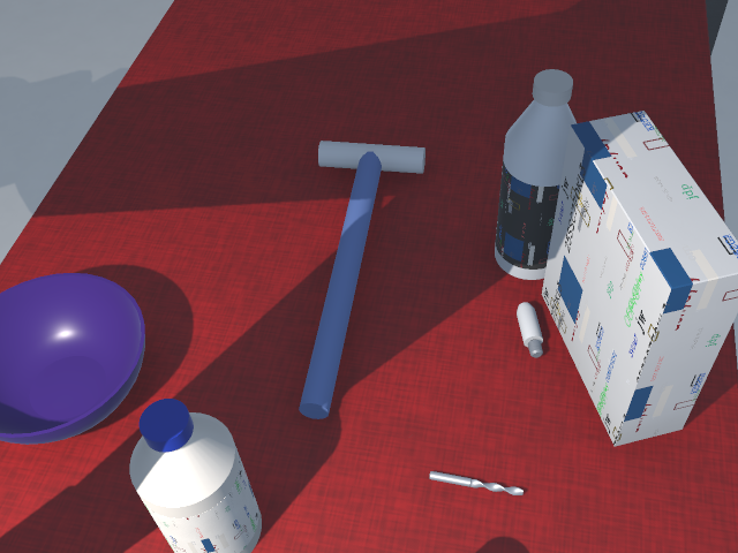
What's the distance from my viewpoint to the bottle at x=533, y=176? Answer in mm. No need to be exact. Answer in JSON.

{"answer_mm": 664}

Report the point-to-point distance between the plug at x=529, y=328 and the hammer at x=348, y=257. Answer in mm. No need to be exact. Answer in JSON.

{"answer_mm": 178}

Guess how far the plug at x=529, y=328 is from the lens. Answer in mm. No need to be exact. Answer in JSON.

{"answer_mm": 705}

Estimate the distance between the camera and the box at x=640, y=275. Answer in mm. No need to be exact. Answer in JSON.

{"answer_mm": 533}

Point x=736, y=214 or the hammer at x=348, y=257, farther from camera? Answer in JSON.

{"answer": "point x=736, y=214"}

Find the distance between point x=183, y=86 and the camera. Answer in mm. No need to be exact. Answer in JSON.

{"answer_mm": 979}

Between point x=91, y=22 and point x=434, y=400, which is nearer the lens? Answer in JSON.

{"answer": "point x=434, y=400"}

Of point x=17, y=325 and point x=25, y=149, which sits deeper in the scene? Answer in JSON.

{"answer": "point x=25, y=149"}

